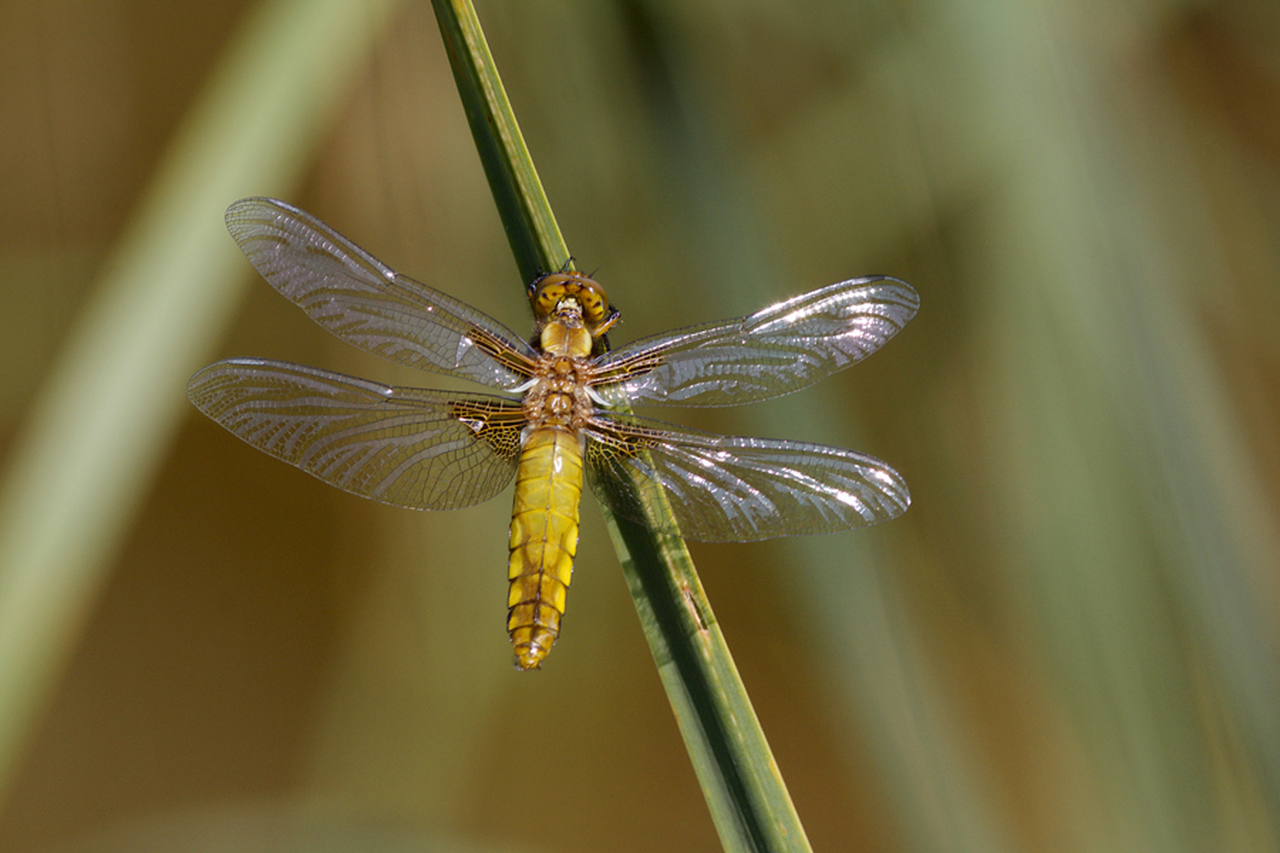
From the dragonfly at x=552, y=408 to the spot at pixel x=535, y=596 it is 0.02 metres.
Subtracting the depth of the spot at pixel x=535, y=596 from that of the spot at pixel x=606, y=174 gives 0.03 metres.
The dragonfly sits 0.09 metres from the camera.
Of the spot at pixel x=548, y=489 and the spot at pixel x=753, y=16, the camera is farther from the spot at pixel x=753, y=16.
